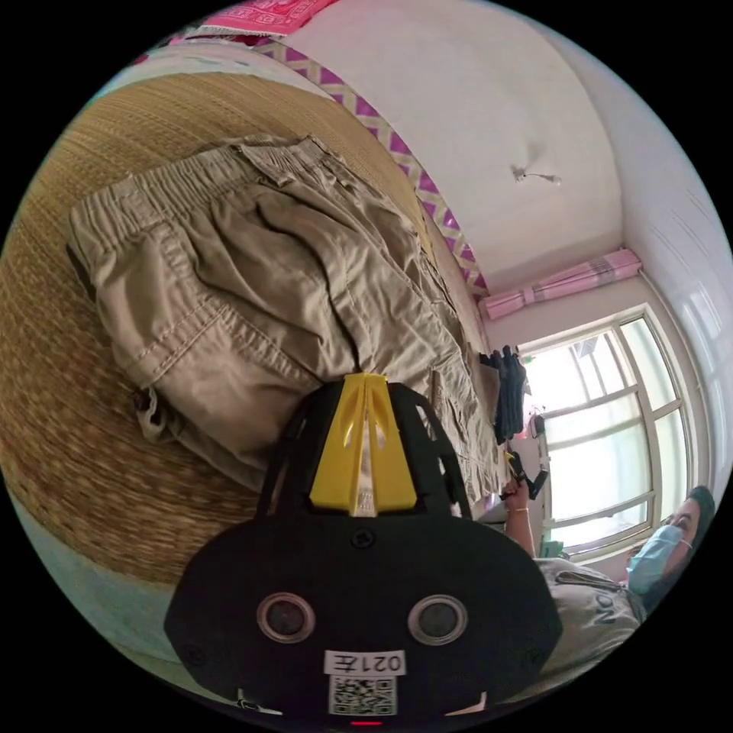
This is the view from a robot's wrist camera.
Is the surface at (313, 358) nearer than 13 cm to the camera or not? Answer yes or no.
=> no
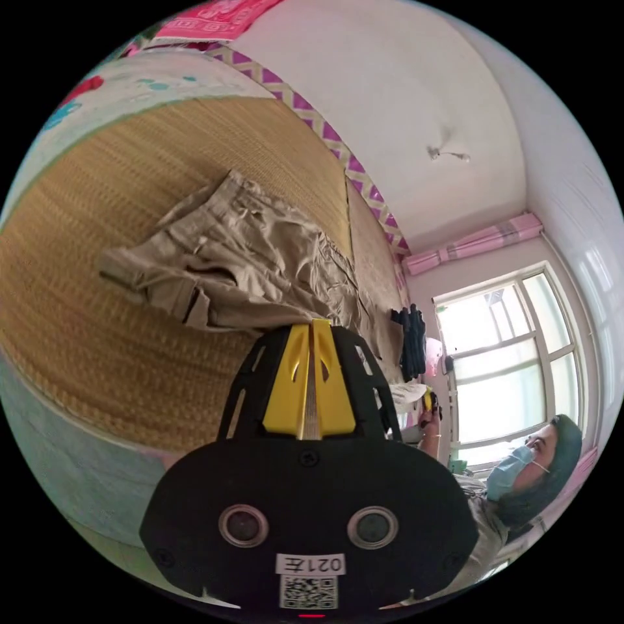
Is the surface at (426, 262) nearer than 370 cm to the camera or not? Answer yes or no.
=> yes
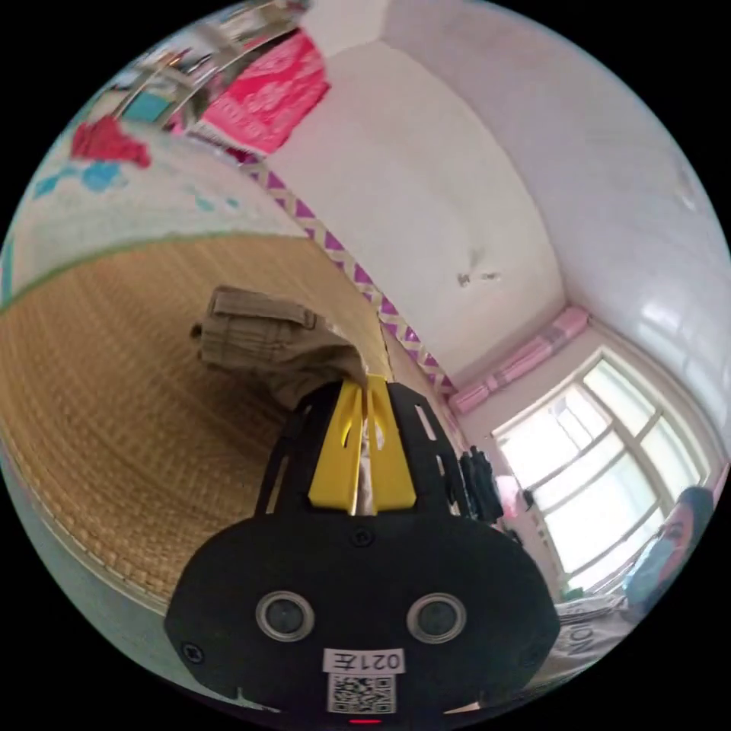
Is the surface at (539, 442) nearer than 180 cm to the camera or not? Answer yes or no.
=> no
